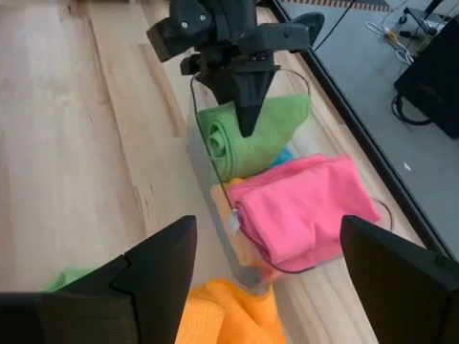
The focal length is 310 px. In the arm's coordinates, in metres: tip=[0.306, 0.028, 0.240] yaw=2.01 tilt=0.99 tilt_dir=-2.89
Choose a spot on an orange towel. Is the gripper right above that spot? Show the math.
Orange towel: pixel (230, 315)
Going straight down, the gripper lands at: (196, 318)
Error right in the picture ~ 0.038 m
Error up in the picture ~ 0.011 m
Picture right, in the arm's axes = (cos(yaw), sin(yaw)) = (cos(2.01), sin(2.01)) = (-0.425, 0.905)
Picture up, in the arm's axes = (-sin(yaw), cos(yaw)) = (-0.905, -0.425)
Move = error right * picture right + error up * picture up = 0.038 * (-0.425, 0.905) + 0.011 * (-0.905, -0.425) = (-0.026, 0.030) m
New position = tip + move = (0.306, 0.028) + (-0.026, 0.030) = (0.280, 0.058) m
Distance to move = sqrt((-0.026)**2 + 0.030**2) = 0.040 m
Lined up (within 0.02 m)? 0.040 >= 0.02, so no
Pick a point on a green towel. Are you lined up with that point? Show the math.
Green towel: pixel (243, 156)
Going straight down, the gripper lands at: (196, 318)
Error right in the picture ~ 0.034 m
Error up in the picture ~ 0.159 m
Picture right, in the arm's axes = (cos(yaw), sin(yaw)) = (cos(2.01), sin(2.01)) = (-0.425, 0.905)
Picture up, in the arm's axes = (-sin(yaw), cos(yaw)) = (-0.905, -0.425)
Move = error right * picture right + error up * picture up = 0.034 * (-0.425, 0.905) + 0.159 * (-0.905, -0.425) = (-0.158, -0.037) m
New position = tip + move = (0.306, 0.028) + (-0.158, -0.037) = (0.148, -0.009) m
Distance to move = sqrt((-0.158)**2 + (-0.037)**2) = 0.162 m
Lined up (within 0.02 m)? 0.162 >= 0.02, so no
